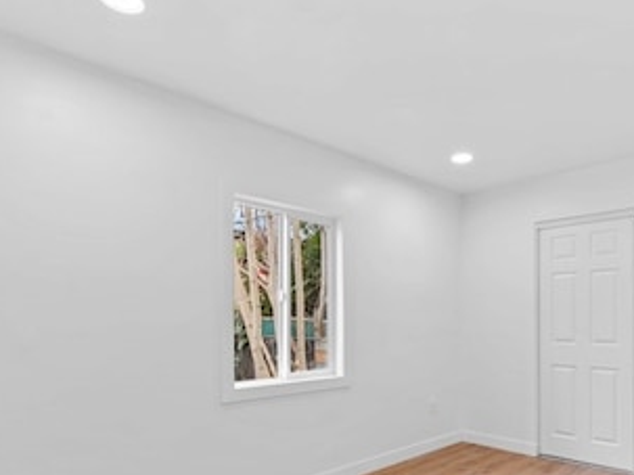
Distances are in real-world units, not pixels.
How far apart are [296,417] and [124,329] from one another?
48.8 inches

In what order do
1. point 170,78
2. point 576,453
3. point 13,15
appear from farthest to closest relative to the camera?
point 576,453 > point 170,78 > point 13,15

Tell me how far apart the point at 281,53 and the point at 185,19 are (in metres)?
0.43

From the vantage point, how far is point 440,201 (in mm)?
4674

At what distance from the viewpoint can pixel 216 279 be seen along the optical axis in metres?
3.10

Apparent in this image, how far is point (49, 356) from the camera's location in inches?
98.2

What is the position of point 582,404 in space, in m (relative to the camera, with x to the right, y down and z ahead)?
(2.12, 1.33, 3.77)

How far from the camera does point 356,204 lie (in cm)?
398

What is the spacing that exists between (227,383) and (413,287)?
1892mm

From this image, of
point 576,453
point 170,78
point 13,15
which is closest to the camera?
point 13,15

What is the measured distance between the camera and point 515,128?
3335 millimetres

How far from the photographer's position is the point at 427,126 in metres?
3.38

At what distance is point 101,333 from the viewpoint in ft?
8.74

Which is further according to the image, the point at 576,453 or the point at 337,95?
the point at 576,453

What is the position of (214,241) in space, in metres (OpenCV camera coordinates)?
(-0.55, 0.05, 3.13)

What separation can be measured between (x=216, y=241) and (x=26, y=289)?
98 cm

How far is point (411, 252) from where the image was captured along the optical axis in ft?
14.3

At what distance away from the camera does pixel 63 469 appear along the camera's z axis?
245 cm

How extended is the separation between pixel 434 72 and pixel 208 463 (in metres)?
2.40

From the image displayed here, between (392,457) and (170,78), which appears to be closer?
(170,78)

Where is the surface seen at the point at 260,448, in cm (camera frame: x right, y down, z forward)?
(-33, 131, 313)

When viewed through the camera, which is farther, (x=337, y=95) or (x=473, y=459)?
(x=473, y=459)

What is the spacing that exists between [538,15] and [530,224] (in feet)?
8.02
